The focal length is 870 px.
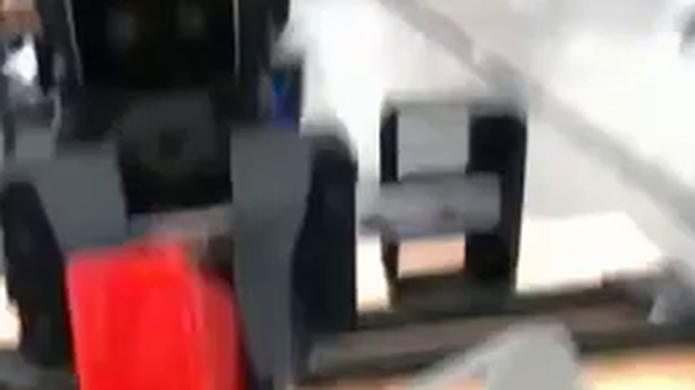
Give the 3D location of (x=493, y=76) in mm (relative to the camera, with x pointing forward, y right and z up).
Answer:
(3904, 591, 489)

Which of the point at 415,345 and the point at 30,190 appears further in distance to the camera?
the point at 415,345

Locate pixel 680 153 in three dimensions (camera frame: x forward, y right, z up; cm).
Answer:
(321.7, 111.2, 12.7)

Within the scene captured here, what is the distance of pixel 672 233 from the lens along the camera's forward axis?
269.4 centimetres

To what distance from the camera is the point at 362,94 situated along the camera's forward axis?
365.8cm

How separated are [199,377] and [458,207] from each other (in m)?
0.145

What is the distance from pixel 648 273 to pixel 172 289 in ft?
2.130

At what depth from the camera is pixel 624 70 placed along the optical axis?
398.6 cm

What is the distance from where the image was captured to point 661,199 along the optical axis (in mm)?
2897

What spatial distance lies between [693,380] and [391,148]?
0.463 meters

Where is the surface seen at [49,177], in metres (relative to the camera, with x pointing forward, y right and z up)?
(0.195, -0.069, 0.004)

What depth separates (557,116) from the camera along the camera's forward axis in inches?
138.80

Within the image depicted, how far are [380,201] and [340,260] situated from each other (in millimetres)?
26

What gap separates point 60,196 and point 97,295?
9.0 cm

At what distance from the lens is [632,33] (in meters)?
4.452

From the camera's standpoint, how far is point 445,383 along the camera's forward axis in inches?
19.27

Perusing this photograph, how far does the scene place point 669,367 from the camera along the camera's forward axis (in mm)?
637

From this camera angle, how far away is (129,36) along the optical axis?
22.4cm
